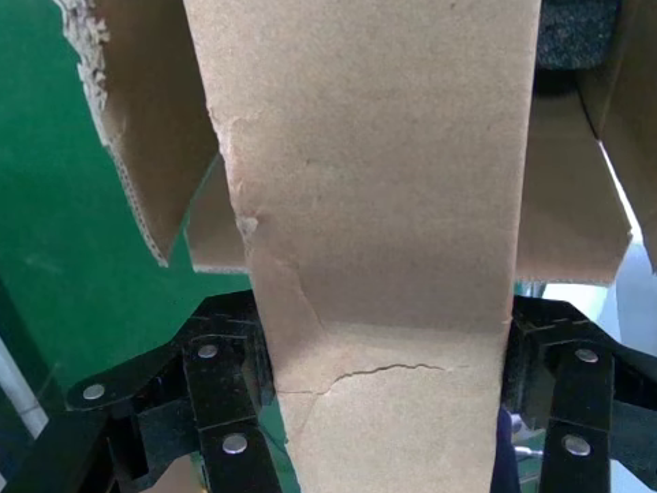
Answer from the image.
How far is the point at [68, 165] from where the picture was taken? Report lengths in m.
roughly 1.40m

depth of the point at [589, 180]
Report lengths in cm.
roughly 40cm

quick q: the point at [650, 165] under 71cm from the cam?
yes

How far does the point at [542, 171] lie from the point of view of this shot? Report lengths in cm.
roughly 41cm

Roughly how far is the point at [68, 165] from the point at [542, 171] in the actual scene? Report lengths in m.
roughly 1.26m

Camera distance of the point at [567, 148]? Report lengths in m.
roughly 0.42m

